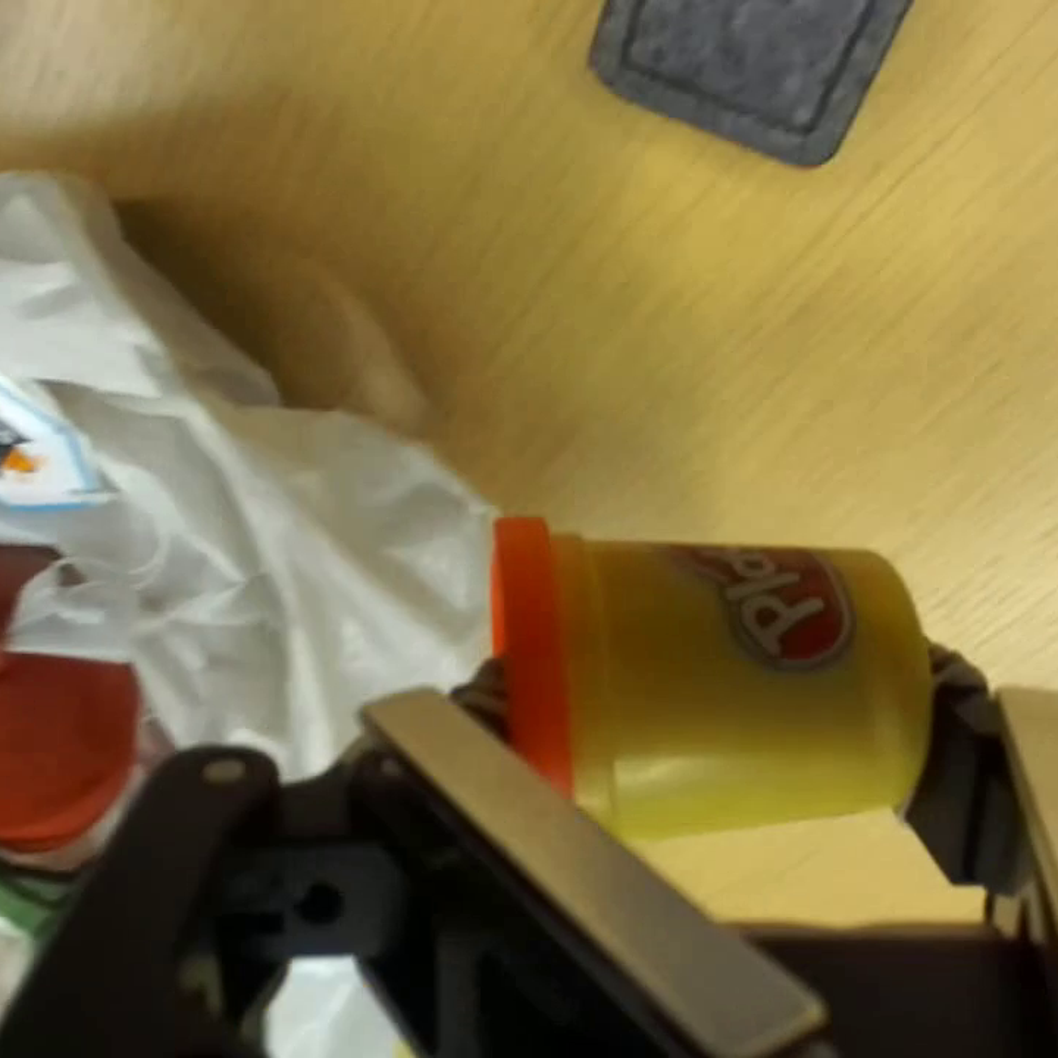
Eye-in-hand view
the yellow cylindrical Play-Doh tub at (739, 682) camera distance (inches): 5.1
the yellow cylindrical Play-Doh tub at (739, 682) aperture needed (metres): 0.036
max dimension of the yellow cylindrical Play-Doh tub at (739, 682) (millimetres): 53
